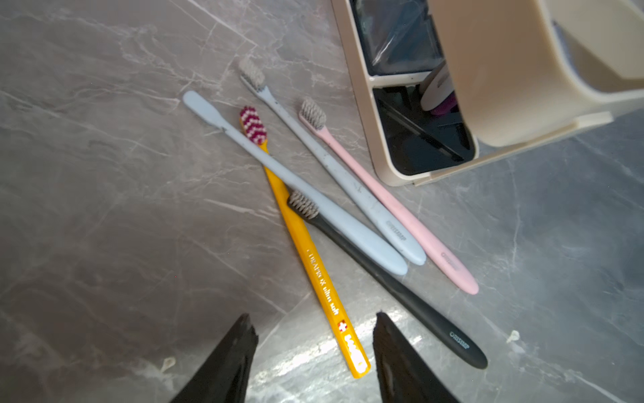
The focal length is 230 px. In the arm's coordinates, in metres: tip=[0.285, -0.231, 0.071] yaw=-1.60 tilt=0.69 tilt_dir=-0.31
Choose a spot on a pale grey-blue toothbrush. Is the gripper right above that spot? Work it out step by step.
Pale grey-blue toothbrush: pixel (330, 167)
Where the gripper would land: (296, 295)
Error right in the image ≈ 0.023 m
Error up in the image ≈ 0.082 m
Image right, in the arm's axes = (cos(yaw), sin(yaw)) = (cos(-1.60), sin(-1.60)) = (-0.029, -1.000)
Image up, in the arm's axes = (-sin(yaw), cos(yaw)) = (1.000, -0.029)
Move = error right × image right + error up × image up = 0.023 × (-0.029, -1.000) + 0.082 × (1.000, -0.029) = (0.081, -0.025) m
Goal = tip + move = (0.285, -0.231) + (0.081, -0.025) = (0.366, -0.256) m
Length of the move = √(0.081² + (-0.025)²) = 0.085 m
Lined up (within 0.02 m)? 0.085 ≥ 0.02, so no
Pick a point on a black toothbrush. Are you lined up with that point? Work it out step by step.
Black toothbrush: pixel (383, 279)
Where the gripper would land: (296, 295)
Error right in the image ≈ 0.058 m
Error up in the image ≈ 0.008 m
Image right, in the arm's axes = (cos(yaw), sin(yaw)) = (cos(-1.60), sin(-1.60)) = (-0.029, -1.000)
Image up, in the arm's axes = (-sin(yaw), cos(yaw)) = (1.000, -0.029)
Move = error right × image right + error up × image up = 0.058 × (-0.029, -1.000) + 0.008 × (1.000, -0.029) = (0.006, -0.058) m
Goal = tip + move = (0.285, -0.231) + (0.006, -0.058) = (0.291, -0.289) m
Length of the move = √(0.006² + (-0.058)²) = 0.058 m
Lined up (within 0.02 m)? 0.058 ≥ 0.02, so no
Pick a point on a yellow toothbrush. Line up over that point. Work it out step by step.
Yellow toothbrush: pixel (314, 261)
Where the gripper would land: (296, 295)
Error right in the image ≈ 0.009 m
Error up in the image ≈ 0.020 m
Image right, in the arm's axes = (cos(yaw), sin(yaw)) = (cos(-1.60), sin(-1.60)) = (-0.029, -1.000)
Image up, in the arm's axes = (-sin(yaw), cos(yaw)) = (1.000, -0.029)
Move = error right × image right + error up × image up = 0.009 × (-0.029, -1.000) + 0.020 × (1.000, -0.029) = (0.020, -0.010) m
Goal = tip + move = (0.285, -0.231) + (0.020, -0.010) = (0.305, -0.241) m
Length of the move = √(0.020² + (-0.010)²) = 0.022 m
Lined up before the move (within 0.02 m)? 0.022 ≥ 0.02, so no
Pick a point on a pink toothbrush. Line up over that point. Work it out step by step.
Pink toothbrush: pixel (398, 210)
Where the gripper would land: (296, 295)
Error right in the image ≈ 0.074 m
Error up in the image ≈ 0.053 m
Image right, in the arm's axes = (cos(yaw), sin(yaw)) = (cos(-1.60), sin(-1.60)) = (-0.029, -1.000)
Image up, in the arm's axes = (-sin(yaw), cos(yaw)) = (1.000, -0.029)
Move = error right × image right + error up × image up = 0.074 × (-0.029, -1.000) + 0.053 × (1.000, -0.029) = (0.051, -0.076) m
Goal = tip + move = (0.285, -0.231) + (0.051, -0.076) = (0.336, -0.307) m
Length of the move = √(0.051² + (-0.076)²) = 0.092 m
Lined up before the move (within 0.02 m)? 0.092 ≥ 0.02, so no
